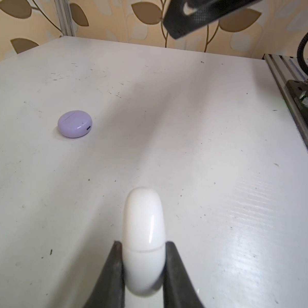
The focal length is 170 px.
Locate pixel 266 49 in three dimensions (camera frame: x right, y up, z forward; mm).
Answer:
(357, 310, 565)

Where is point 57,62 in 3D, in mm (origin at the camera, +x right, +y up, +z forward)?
(-263, 232, 452)

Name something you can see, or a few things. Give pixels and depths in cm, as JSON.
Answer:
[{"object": "white round charging case", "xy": [143, 234], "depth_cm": 7.7}, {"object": "closed lavender charging case", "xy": [75, 123], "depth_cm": 24.4}]

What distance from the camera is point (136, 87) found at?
1.218 ft

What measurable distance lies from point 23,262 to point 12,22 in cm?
64.7

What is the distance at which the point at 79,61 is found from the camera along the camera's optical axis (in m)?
0.464

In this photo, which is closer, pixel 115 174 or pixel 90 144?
pixel 115 174

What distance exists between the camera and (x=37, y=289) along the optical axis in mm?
132

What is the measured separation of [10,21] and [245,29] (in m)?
0.706

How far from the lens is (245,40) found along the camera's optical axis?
0.563 meters

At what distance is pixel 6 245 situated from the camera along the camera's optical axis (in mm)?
151

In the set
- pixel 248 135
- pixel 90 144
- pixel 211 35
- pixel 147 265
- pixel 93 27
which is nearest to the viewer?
pixel 147 265

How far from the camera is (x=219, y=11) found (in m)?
0.118

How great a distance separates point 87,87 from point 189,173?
27.9cm

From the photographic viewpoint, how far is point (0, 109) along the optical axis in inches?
11.56

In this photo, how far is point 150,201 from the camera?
8.8 cm

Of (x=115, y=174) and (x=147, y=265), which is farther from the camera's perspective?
(x=115, y=174)

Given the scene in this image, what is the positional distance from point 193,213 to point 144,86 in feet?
0.919
